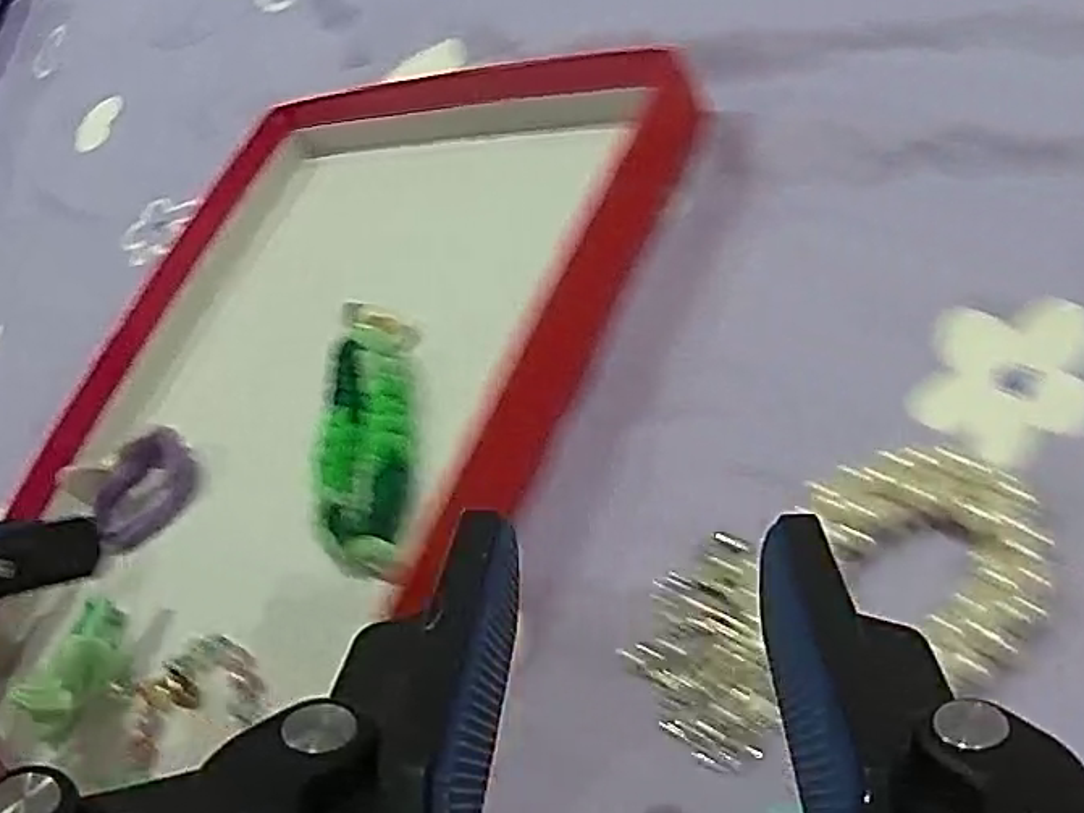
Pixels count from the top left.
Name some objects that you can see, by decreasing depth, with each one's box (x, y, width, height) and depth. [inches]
purple pom-pom: [90, 427, 110, 126], 12.6 in
green hair clip: [6, 596, 123, 151], 10.6 in
beaded bracelet: [313, 304, 104, 271], 10.5 in
beaded bracelet: [128, 635, 140, 136], 10.0 in

